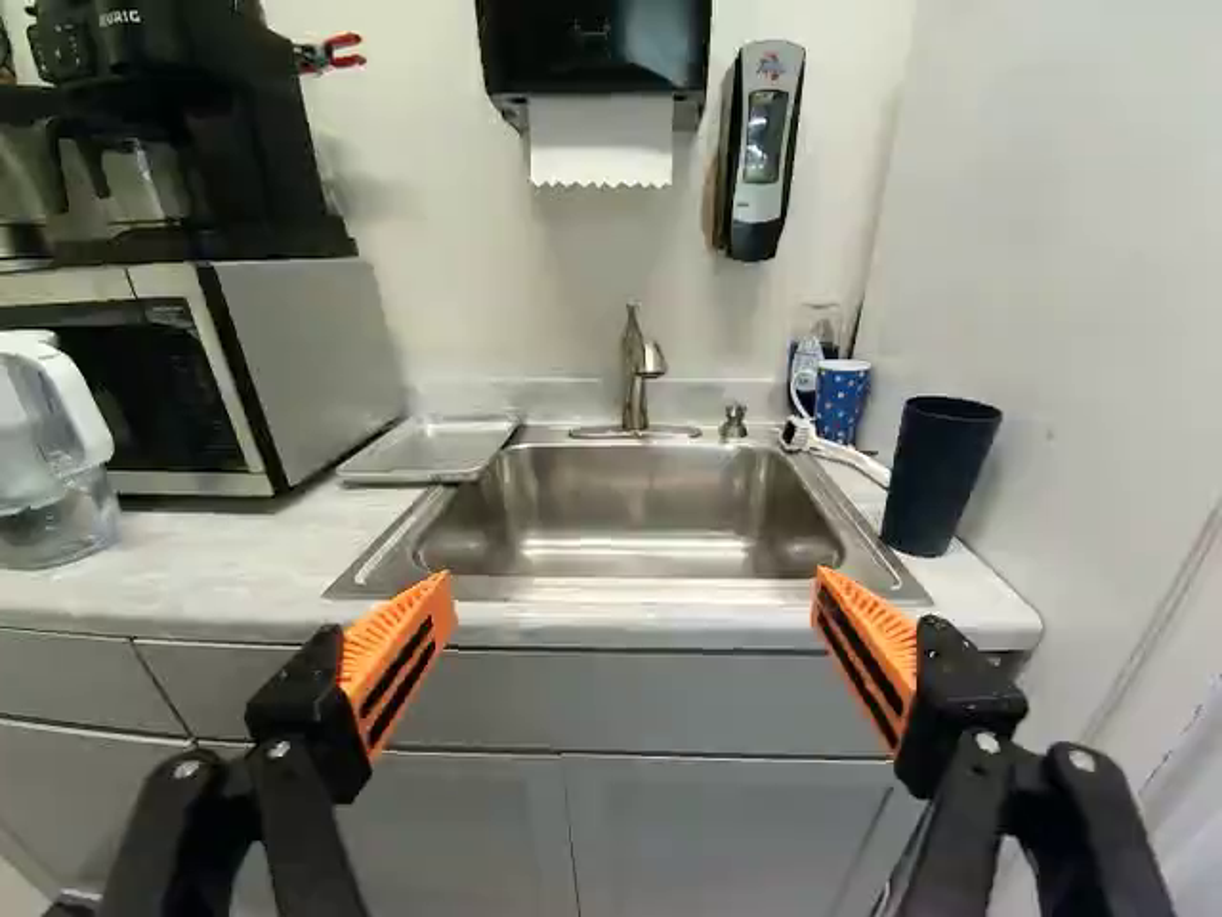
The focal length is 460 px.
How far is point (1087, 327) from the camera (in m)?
0.394
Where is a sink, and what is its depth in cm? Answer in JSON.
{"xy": [629, 514], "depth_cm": 90.2}
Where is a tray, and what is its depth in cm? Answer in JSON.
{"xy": [424, 449], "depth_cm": 82.6}
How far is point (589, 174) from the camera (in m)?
0.647
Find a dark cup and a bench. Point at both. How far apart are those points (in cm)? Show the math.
Dark cup: at (938, 474), depth ≈ 48.5 cm
Bench: at (230, 572), depth ≈ 51.9 cm
Difference across the image ≈ 79.7 cm
Depth difference = 51.9 - 48.5 = 3.4 cm
Distance = sqrt(difference across the image^2 + depth difference^2) = sqrt(79.7^2 + 3.4^2) = 79.8 cm
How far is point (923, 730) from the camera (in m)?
0.113
